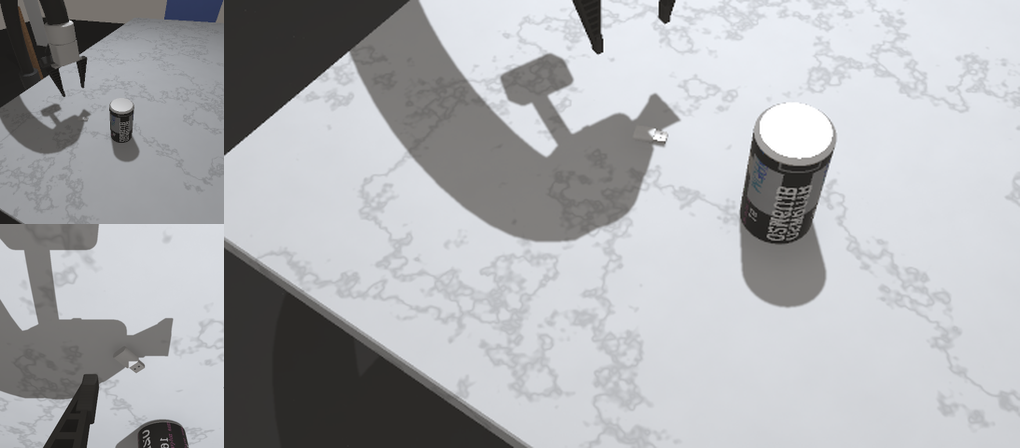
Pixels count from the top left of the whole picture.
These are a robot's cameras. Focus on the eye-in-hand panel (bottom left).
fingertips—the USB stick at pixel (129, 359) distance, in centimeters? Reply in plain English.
The USB stick at pixel (129, 359) is located 9.3 centimeters from the end effector's fingertips.

